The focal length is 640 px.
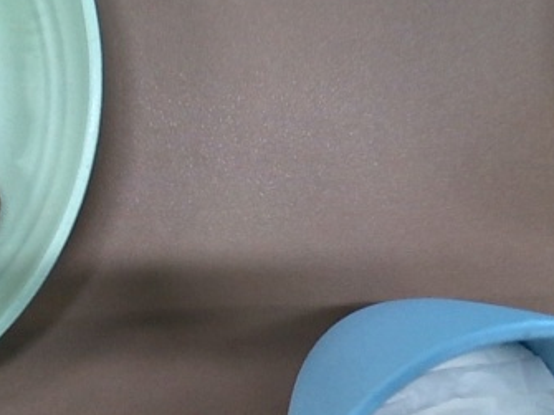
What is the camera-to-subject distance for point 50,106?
0.184 m

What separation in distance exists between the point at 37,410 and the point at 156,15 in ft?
0.423

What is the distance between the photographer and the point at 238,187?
201mm

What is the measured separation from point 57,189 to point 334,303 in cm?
9.1

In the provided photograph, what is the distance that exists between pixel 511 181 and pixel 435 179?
0.079 ft

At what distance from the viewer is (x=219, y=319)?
7.86 inches

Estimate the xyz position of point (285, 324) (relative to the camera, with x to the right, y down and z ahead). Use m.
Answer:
(0.002, 0.037, 0.201)

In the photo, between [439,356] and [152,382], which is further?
[152,382]

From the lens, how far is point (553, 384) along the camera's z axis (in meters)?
0.154

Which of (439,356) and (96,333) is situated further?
(96,333)

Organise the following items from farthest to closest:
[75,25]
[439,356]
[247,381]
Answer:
1. [247,381]
2. [75,25]
3. [439,356]

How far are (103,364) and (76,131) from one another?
73 millimetres

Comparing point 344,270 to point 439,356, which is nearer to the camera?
point 439,356

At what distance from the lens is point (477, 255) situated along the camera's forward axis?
206 mm

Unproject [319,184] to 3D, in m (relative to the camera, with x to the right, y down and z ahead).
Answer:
(0.013, -0.007, 0.203)

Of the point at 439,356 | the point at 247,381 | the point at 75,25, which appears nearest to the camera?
the point at 439,356

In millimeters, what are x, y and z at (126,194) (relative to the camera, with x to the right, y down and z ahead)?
(-47, -4, 198)

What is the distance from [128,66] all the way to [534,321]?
0.143m

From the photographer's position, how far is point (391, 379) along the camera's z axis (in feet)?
0.327

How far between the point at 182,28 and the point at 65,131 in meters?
0.049

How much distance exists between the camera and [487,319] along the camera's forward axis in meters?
0.116

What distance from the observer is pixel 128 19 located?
200mm

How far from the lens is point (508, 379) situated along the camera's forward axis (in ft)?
0.506
